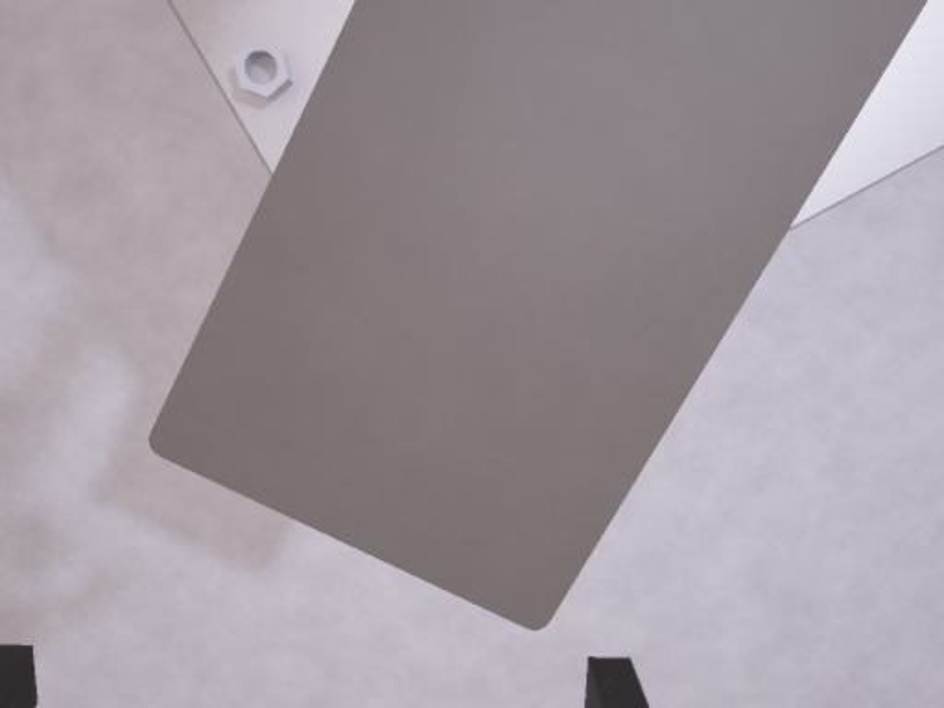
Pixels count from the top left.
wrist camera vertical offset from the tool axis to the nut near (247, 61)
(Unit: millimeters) up by 129
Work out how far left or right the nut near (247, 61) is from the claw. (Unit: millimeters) left by 63
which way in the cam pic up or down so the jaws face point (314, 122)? up
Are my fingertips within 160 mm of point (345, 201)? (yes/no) no
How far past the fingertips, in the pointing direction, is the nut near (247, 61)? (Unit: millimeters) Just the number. 197
